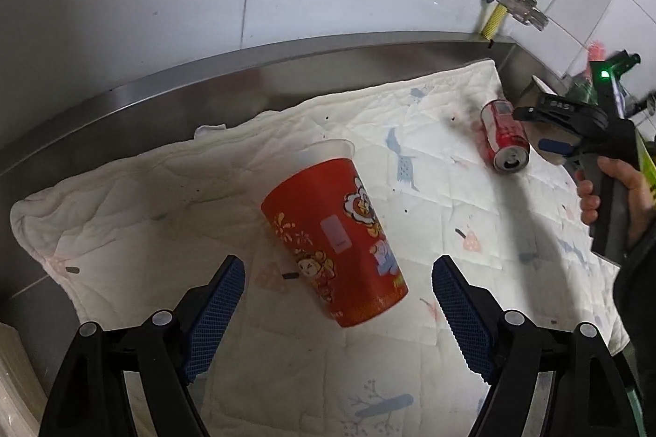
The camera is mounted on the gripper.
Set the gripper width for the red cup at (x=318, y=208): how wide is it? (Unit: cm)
around 6.2 cm
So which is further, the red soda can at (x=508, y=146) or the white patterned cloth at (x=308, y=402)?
the red soda can
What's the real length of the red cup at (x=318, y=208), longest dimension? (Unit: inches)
around 4.6 in
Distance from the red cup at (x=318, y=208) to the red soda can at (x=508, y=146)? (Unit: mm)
around 292 mm
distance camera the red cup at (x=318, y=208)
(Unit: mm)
around 178 mm
